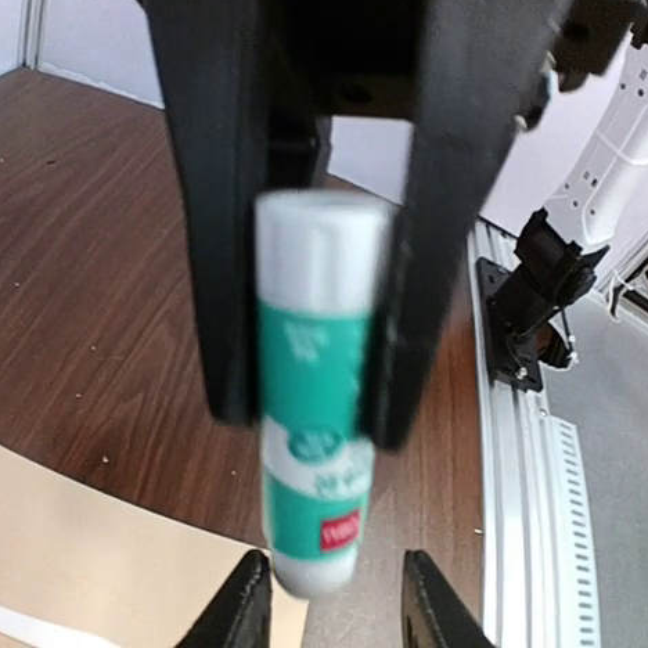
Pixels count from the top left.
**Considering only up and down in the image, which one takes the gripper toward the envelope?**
down

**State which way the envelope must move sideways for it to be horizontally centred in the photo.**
right

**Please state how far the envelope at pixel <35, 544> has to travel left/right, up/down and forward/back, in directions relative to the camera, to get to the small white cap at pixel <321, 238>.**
16.4 cm right, 13.1 cm up, 15.0 cm back

